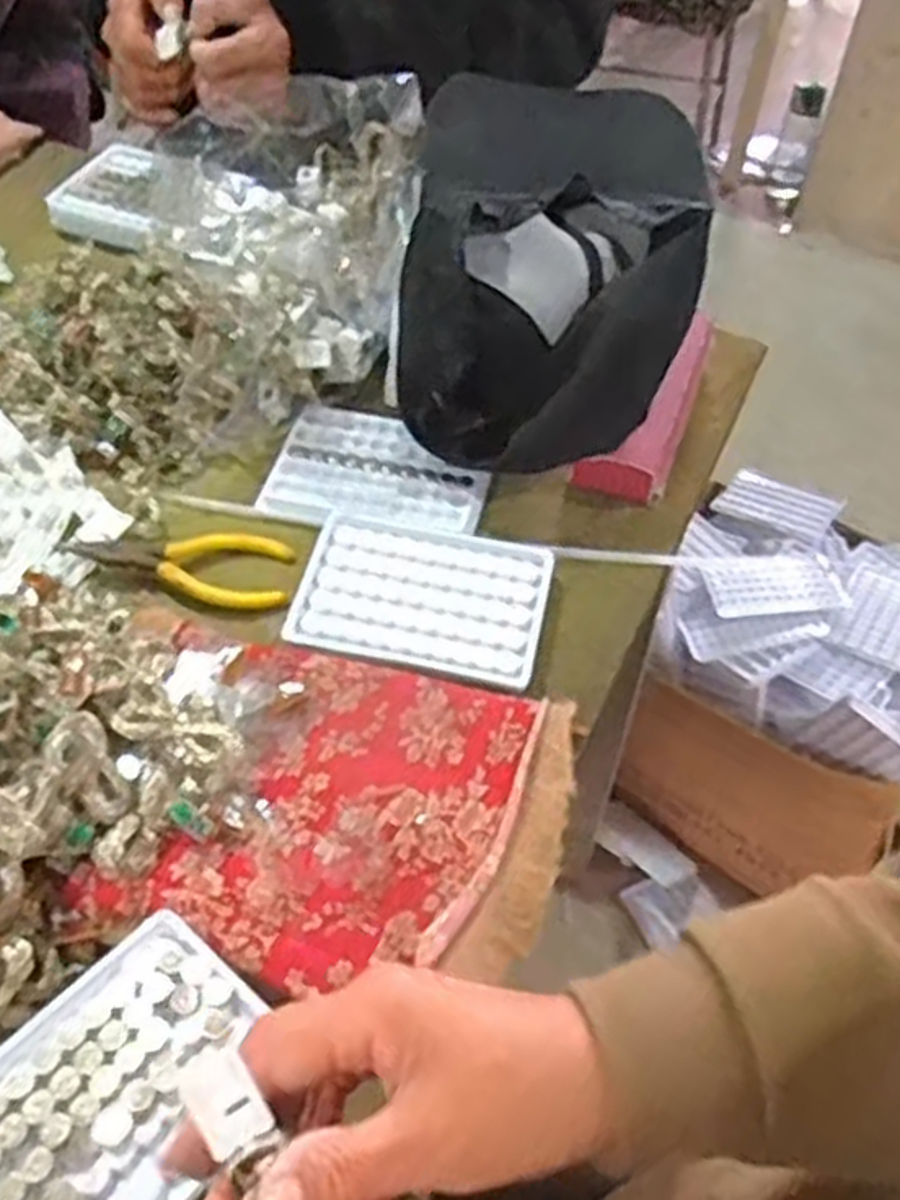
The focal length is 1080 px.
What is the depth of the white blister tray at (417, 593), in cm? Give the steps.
Edges: (303, 571), (543, 624)
Real size ≈ 13.2 cm
Size in the image = √((543 - 303)² + (624 - 571)²) = 246 px
Distance from the camera = focal length × real size / size in the image = 1080 × 13.2 / 246 = 58.0 cm
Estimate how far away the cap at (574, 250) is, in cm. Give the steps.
Edges: (544, 86), (544, 472)
Real size ≈ 23.3 cm
Size in the image = 472 - 86 = 386 px
Distance from the camera = focal length × real size / size in the image = 1080 × 23.3 / 386 = 65.2 cm
